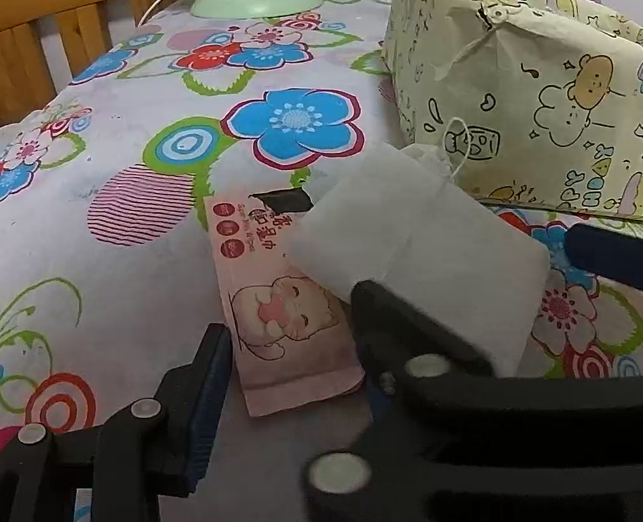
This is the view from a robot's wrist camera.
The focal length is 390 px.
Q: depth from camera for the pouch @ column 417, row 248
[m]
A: 0.122
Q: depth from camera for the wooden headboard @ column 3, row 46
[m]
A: 0.483
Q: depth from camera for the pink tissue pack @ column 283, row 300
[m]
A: 0.131
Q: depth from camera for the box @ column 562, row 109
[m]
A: 0.126
